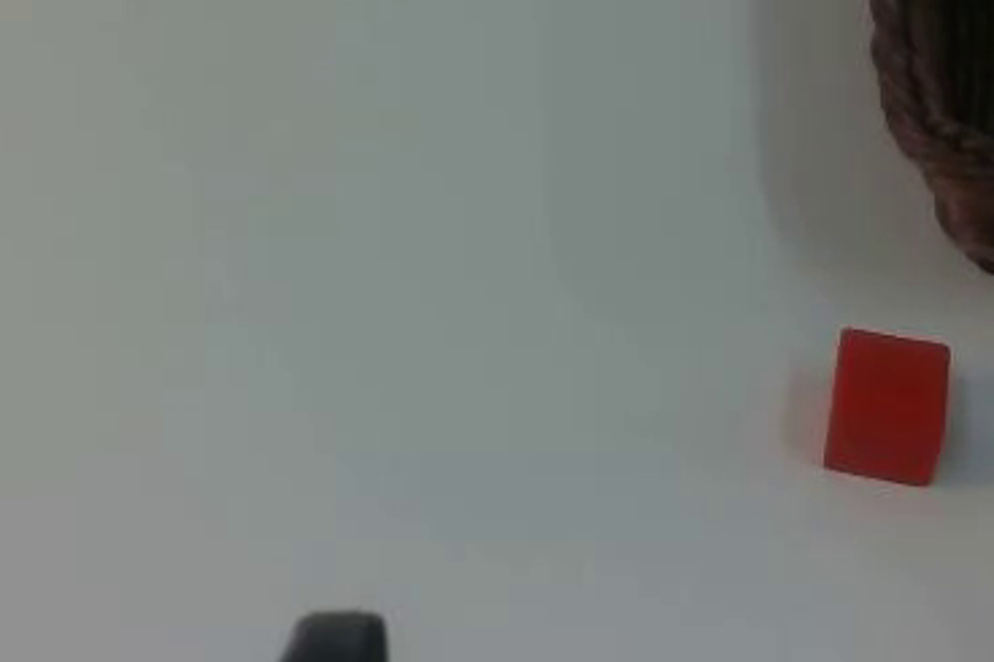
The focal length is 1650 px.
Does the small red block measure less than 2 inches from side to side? Yep
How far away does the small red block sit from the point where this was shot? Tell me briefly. Depth: 17.4 inches.
